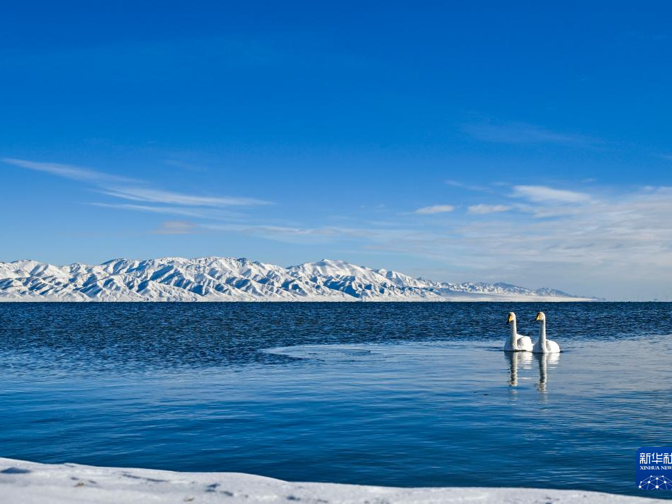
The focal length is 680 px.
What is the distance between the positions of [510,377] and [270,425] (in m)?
15.0

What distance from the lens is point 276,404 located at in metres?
23.6

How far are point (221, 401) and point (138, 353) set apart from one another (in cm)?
2505

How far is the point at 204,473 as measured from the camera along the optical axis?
12475mm

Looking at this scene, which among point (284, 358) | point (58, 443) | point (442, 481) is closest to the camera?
point (442, 481)

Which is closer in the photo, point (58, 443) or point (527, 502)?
point (527, 502)

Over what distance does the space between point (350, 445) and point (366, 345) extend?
38148 mm

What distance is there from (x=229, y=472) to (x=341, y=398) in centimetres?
1258

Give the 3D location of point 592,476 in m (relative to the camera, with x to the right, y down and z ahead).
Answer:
(5.29, 4.64, 14.15)

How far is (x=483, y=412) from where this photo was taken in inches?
840

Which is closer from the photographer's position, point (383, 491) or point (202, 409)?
point (383, 491)

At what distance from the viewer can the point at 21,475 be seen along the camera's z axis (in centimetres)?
1191

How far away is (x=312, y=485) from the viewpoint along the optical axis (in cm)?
1173

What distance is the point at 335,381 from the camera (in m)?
30.1

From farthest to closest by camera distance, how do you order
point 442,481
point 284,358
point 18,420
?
point 284,358 → point 18,420 → point 442,481

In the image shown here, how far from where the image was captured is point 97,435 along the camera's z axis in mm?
18584

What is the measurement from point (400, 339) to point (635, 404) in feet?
137

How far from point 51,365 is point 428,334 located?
42566 mm

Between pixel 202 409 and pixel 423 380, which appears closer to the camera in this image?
pixel 202 409

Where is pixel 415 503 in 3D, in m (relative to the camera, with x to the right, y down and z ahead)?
(1.27, 4.01, 10.91)

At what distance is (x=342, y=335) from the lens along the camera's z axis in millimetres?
71001

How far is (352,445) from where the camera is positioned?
56.2ft

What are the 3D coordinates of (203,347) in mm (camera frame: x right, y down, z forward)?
(-10184, 7361, 52711)
